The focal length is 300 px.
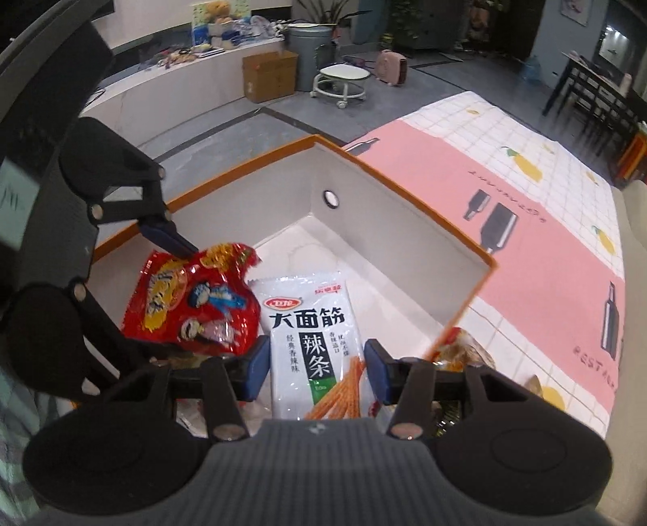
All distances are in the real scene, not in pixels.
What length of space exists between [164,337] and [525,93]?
3.814 metres

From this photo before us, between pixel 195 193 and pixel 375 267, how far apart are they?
200mm

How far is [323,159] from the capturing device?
0.957 feet

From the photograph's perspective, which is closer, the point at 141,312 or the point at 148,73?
the point at 141,312

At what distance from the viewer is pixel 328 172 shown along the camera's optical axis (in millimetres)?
298

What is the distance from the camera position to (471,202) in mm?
418

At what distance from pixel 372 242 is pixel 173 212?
0.194 metres

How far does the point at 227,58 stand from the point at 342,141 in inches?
29.87

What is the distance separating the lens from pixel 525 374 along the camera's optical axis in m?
0.266

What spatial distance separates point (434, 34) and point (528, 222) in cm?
308.9

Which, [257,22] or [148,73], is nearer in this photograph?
[148,73]

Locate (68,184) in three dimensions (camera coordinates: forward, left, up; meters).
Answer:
(0.094, 0.110, 0.039)

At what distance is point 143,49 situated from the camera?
1036 mm

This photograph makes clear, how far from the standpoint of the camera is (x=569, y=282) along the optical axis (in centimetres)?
34.3

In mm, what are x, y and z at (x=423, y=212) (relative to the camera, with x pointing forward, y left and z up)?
(234, -85, 50)

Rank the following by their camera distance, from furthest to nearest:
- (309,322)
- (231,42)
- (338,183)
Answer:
(231,42) > (338,183) > (309,322)

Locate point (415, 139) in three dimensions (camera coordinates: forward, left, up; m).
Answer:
(0.510, -0.180, 0.252)

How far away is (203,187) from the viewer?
0.227m

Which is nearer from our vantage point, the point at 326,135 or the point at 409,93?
the point at 326,135

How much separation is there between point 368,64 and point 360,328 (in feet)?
7.484

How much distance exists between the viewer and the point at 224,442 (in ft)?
0.169

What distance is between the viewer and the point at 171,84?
1067 millimetres

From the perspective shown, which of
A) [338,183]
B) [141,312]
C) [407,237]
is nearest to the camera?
[141,312]
